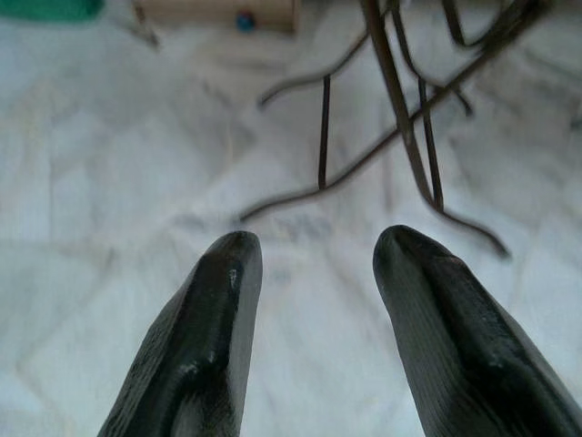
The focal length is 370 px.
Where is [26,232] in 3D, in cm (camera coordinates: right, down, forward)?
(-65.0, 3.4, 89.7)

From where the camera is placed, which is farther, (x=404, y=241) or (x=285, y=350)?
(x=285, y=350)

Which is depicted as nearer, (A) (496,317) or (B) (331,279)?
(A) (496,317)

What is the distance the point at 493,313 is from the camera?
6.1 centimetres

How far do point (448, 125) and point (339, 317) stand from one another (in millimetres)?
688

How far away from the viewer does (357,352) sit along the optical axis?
0.759 m

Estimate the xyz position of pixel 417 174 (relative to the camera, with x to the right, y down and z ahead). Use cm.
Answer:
(23.5, -8.2, 68.6)

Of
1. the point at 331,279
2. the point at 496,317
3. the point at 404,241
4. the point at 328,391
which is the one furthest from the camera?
the point at 331,279

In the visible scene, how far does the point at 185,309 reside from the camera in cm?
6.3

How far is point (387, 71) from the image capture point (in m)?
0.513

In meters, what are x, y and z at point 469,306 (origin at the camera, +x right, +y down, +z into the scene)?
(0.030, 0.015, 0.063)

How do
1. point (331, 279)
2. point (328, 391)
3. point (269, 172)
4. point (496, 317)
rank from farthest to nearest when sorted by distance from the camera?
point (269, 172) > point (331, 279) > point (328, 391) > point (496, 317)

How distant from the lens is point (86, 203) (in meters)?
0.934

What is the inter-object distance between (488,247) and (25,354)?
1064mm

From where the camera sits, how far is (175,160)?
3.290 ft

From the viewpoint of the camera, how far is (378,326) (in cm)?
79.0

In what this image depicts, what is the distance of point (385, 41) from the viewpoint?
481mm

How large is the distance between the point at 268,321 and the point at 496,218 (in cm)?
62.6

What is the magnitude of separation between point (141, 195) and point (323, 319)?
0.554 m

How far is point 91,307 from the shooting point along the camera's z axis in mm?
819

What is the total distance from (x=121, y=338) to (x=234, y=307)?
0.840m

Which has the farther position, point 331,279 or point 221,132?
point 221,132

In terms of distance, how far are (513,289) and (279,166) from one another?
0.643 m
